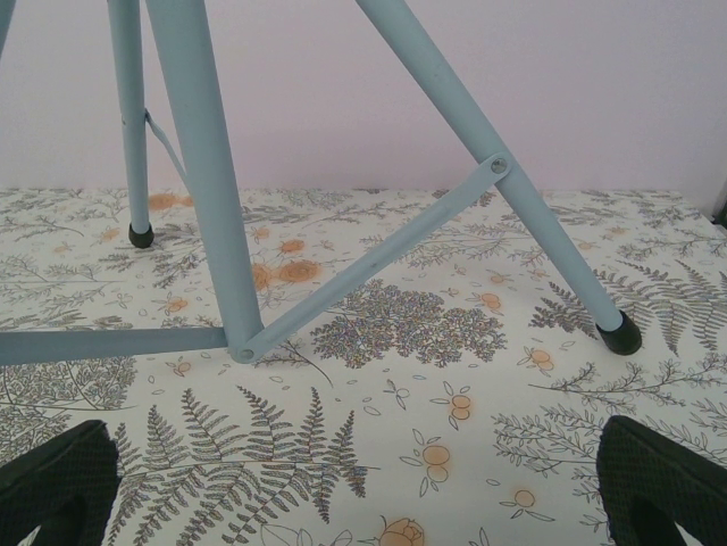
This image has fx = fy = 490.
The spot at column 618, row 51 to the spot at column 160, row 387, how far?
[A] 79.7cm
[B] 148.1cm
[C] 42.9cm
C
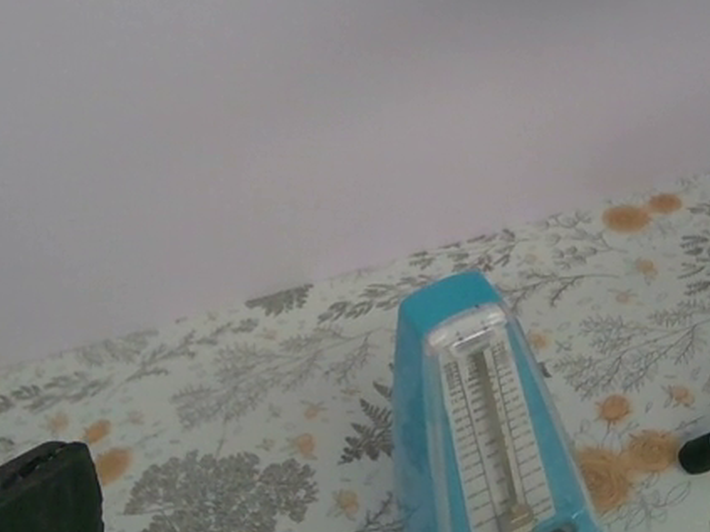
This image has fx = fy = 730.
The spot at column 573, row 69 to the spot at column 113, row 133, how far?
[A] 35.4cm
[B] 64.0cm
A
